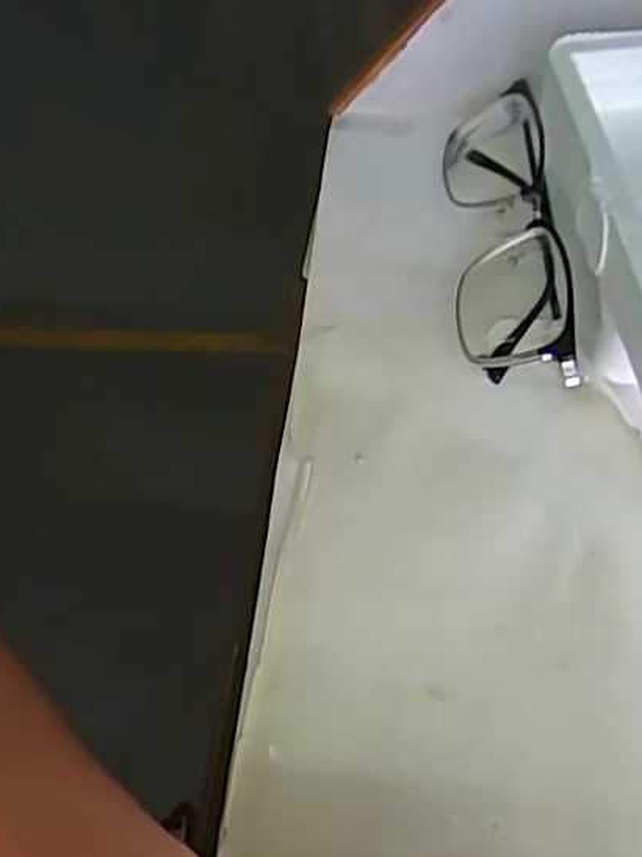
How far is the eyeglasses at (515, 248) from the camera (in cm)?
33.9
